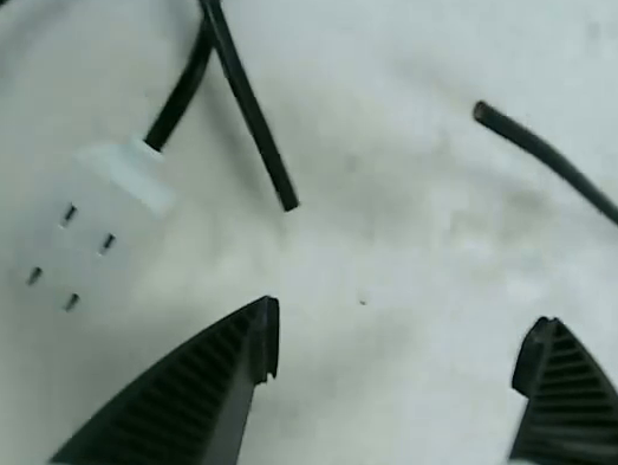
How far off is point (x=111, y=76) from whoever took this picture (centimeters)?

approx. 15.3 cm

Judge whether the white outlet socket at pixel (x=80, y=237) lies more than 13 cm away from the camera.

yes

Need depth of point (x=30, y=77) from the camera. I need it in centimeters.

approx. 15.6 cm

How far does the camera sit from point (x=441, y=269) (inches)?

approx. 6.3 in

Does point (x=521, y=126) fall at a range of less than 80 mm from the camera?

no

